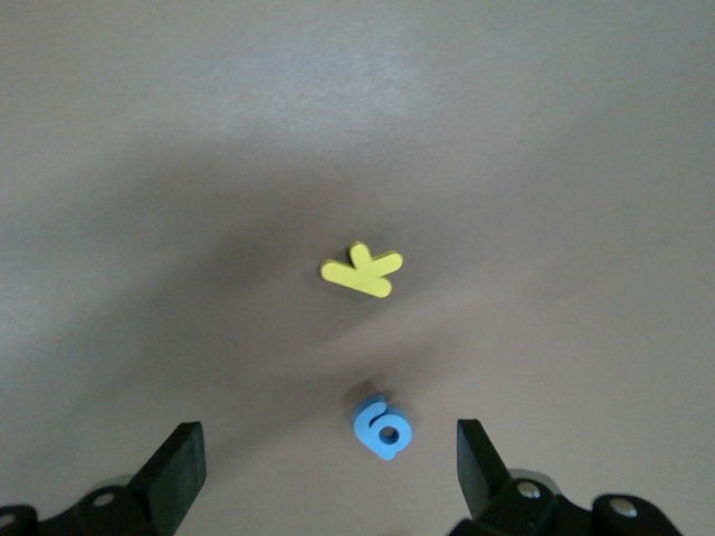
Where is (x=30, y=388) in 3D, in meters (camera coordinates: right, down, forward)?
(-0.148, 0.053, 0.192)

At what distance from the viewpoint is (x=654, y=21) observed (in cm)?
19.5

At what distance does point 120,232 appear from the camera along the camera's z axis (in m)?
0.182

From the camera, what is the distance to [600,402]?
0.802 ft

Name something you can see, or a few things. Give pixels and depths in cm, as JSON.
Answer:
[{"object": "blue letter", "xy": [383, 426], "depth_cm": 21.8}]

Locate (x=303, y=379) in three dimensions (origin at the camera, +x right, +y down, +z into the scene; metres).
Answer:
(-0.028, 0.054, 0.212)

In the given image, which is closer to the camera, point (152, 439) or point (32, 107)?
point (32, 107)

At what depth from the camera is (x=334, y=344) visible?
8.26 inches

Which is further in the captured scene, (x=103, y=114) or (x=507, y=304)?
(x=507, y=304)

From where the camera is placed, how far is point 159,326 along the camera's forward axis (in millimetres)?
195

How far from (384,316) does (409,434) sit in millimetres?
64

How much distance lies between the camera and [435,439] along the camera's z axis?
233 millimetres

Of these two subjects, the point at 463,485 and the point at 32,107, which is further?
the point at 32,107

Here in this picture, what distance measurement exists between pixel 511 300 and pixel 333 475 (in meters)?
0.131

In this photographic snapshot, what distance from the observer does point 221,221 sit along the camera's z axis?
187 millimetres

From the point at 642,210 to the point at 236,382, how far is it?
22.0cm

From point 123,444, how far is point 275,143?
160 millimetres

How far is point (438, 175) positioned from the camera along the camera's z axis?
0.647ft
